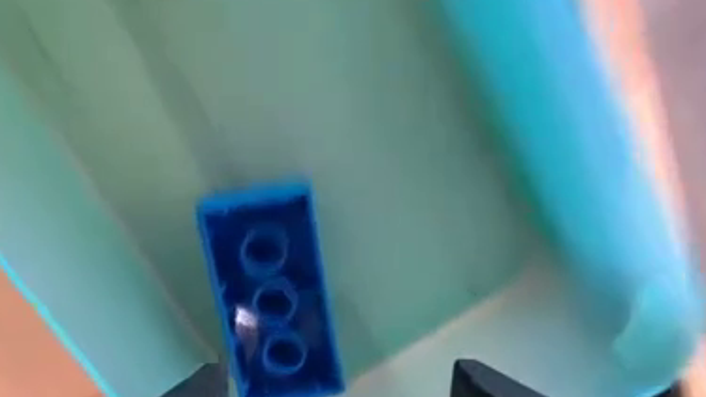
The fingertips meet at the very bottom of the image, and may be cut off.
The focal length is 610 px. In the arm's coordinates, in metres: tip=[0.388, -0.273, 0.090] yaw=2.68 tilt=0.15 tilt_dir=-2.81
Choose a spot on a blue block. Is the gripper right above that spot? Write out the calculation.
Blue block: at (272, 300)
Going straight down, the gripper lands at: (300, 283)
Offset right in the image: about -0.009 m
Offset up in the image: about -0.005 m
Image right, in the arm's axes = (cos(yaw), sin(yaw)) = (cos(2.68), sin(2.68)) = (-0.895, 0.445)
Image up, in the arm's axes = (-sin(yaw), cos(yaw)) = (-0.445, -0.895)
Move = offset right * image right + offset up * image up = -0.009 * (-0.895, 0.445) + (-0.005) * (-0.445, -0.895) = (0.010, 0.000) m
Target = tip + move = (0.388, -0.273) + (0.010, 0.000) = (0.398, -0.273) m
Length of the move = sqrt(0.010^2 + 0.000^2) = 0.010 m
Lined up (within 0.02 m)? 0.010 < 0.02, so yes
